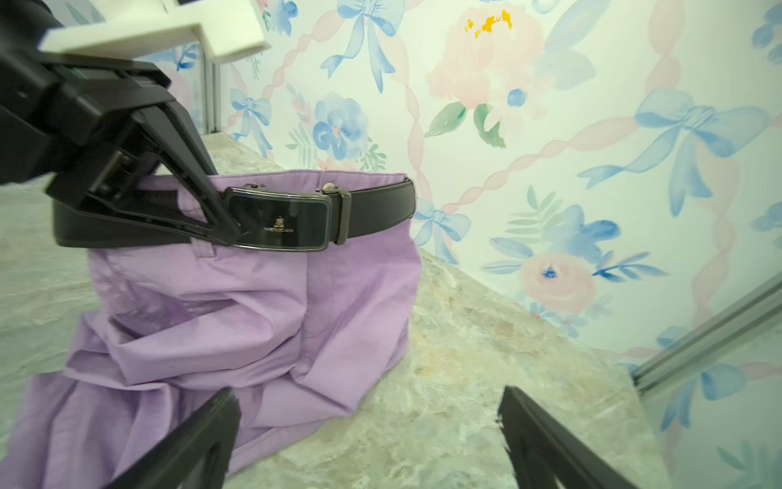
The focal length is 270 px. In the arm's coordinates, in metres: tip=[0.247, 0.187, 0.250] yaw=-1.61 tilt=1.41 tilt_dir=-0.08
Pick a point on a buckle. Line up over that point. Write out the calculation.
Buckle: at (278, 222)
Going straight down, the gripper lands: below the image
Gap right in the image ~ -0.063 m
Gap up in the image ~ 0.112 m
Image right, in the arm's axes = (cos(yaw), sin(yaw)) = (cos(-1.61), sin(-1.61)) = (-0.039, -0.999)
Image up, in the arm's axes = (-sin(yaw), cos(yaw)) = (0.999, -0.039)
Move = gap right * image right + gap up * image up = -0.063 * (-0.039, -0.999) + 0.112 * (0.999, -0.039) = (0.114, 0.059) m
New position = tip + move = (0.247, 0.187) + (0.114, 0.059) = (0.361, 0.246) m
Length of the move = sqrt(0.114**2 + 0.059**2) = 0.128 m
Already lined up (within 0.02 m)? 0.128 >= 0.02, so no
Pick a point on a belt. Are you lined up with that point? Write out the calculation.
Belt: at (377, 203)
Going straight down, the gripper lands: below the image
Gap right in the image ~ 0.003 m
Gap up in the image ~ 0.151 m
Image right, in the arm's axes = (cos(yaw), sin(yaw)) = (cos(-1.61), sin(-1.61)) = (-0.039, -0.999)
Image up, in the arm's axes = (-sin(yaw), cos(yaw)) = (0.999, -0.039)
Move = gap right * image right + gap up * image up = 0.003 * (-0.039, -0.999) + 0.151 * (0.999, -0.039) = (0.151, -0.009) m
New position = tip + move = (0.247, 0.187) + (0.151, -0.009) = (0.398, 0.178) m
Length of the move = sqrt(0.151**2 + (-0.009)**2) = 0.151 m
Lined up (within 0.02 m)? 0.151 >= 0.02, so no
